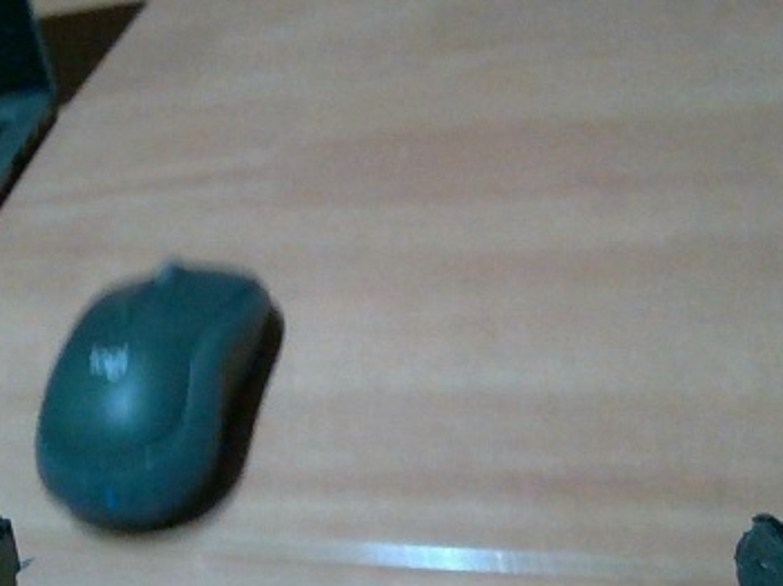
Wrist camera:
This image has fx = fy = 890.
Query: The length of the mouse at pixel x=151, y=394 is what? Report lengths in inches. Just the number.
Result: 3.3
Query: is the mouse at pixel x=151, y=394 thinner than 1.2 in across
Result: no
Query: Find the depth of the mouse at pixel x=151, y=394. Report lengths in inches. Just the number.
Result: 9.3
